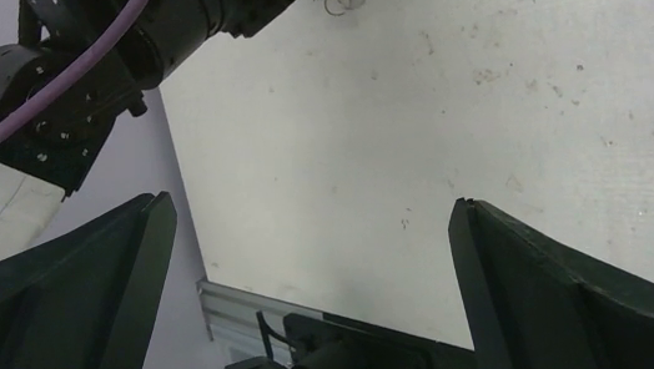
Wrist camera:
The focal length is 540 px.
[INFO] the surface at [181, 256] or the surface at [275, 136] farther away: the surface at [181, 256]
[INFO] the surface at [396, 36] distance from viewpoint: 420 mm
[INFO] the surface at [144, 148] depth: 710 mm
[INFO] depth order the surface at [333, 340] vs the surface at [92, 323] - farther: the surface at [333, 340]
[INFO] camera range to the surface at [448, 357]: 485 mm
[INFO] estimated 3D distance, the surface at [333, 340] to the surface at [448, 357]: 132 mm
